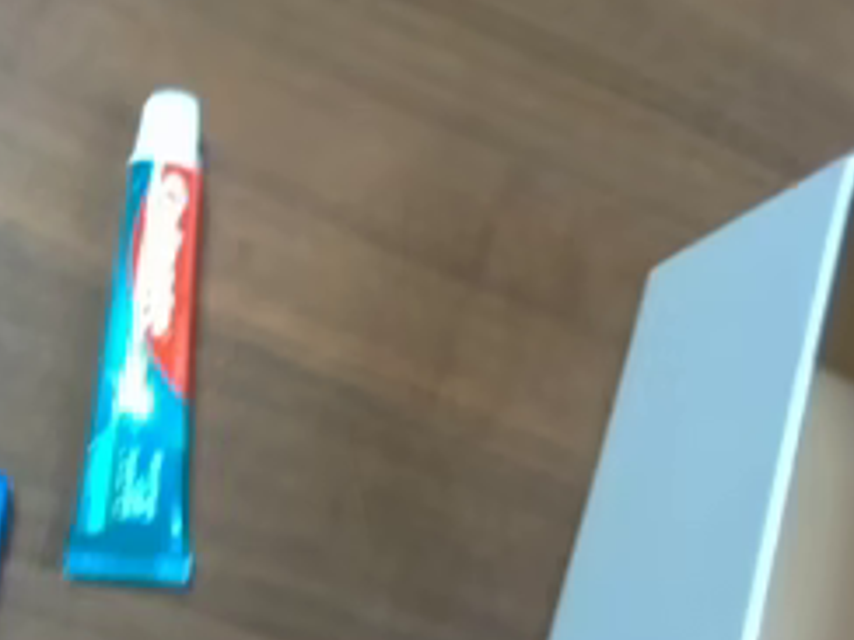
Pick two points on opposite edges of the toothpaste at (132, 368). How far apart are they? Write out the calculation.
Actual size ≈ 13.2 cm
Edge pixels: (127, 581), (139, 133)
Size in pixels = √((139 - 127)² + (581 - 133)²) = 448 px
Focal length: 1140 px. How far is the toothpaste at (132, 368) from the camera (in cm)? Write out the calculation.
Depth = focal length × actual size / size in pixels = 1140 × 13.2 / 448 = 33.6 cm
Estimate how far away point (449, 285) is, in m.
0.380
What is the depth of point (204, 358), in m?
0.345
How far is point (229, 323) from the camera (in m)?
0.350
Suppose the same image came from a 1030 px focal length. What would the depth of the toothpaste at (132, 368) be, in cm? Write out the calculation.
Depth = focal length × actual size / size in pixels = 1030 × 13.2 / 448 = 30.3 cm
